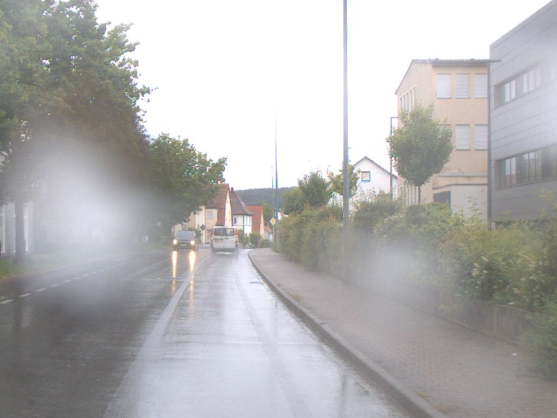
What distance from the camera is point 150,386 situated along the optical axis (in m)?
9.31

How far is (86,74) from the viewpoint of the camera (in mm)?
34298

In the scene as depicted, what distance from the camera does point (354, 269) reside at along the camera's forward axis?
25.0m

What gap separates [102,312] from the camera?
51591 mm

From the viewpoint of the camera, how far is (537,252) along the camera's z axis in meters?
11.3

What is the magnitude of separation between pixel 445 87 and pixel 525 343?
56.0 m

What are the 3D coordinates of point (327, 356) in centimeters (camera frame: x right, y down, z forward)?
(62, 179, 1209)

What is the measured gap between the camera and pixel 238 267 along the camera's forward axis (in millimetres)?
62307

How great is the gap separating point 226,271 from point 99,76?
2947 cm

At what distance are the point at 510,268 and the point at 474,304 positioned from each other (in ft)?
3.61

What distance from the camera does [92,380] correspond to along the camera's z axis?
9.70m

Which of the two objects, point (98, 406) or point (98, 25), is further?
point (98, 25)

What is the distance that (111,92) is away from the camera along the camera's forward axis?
114 ft

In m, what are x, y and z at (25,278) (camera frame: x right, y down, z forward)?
(-7.82, 2.04, 28.83)

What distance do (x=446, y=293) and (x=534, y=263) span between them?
4295 mm

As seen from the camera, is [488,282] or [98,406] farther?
[488,282]

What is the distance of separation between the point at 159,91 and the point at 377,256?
59.0 ft

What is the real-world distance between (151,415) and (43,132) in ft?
87.0

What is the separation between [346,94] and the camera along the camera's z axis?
84.4ft

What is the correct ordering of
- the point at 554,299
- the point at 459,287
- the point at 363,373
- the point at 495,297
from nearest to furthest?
1. the point at 554,299
2. the point at 363,373
3. the point at 495,297
4. the point at 459,287

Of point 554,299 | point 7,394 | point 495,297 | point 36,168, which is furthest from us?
point 36,168

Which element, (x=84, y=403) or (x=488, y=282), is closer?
(x=84, y=403)

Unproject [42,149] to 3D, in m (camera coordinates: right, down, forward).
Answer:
(-8.74, -2.08, 34.64)
